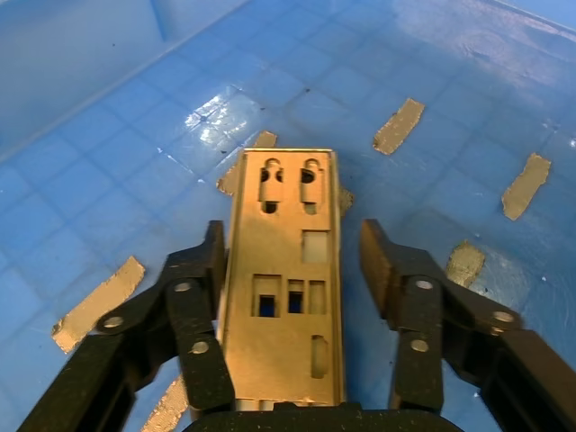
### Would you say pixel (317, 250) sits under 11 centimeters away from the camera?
no

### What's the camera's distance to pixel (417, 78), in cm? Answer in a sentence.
The scene depth at pixel (417, 78) is 25.0 centimeters.

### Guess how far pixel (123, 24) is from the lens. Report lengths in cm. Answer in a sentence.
Relative to the camera, pixel (123, 24) sits at a depth of 23.5 centimeters.

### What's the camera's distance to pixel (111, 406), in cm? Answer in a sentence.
The depth of pixel (111, 406) is 8.6 centimeters.

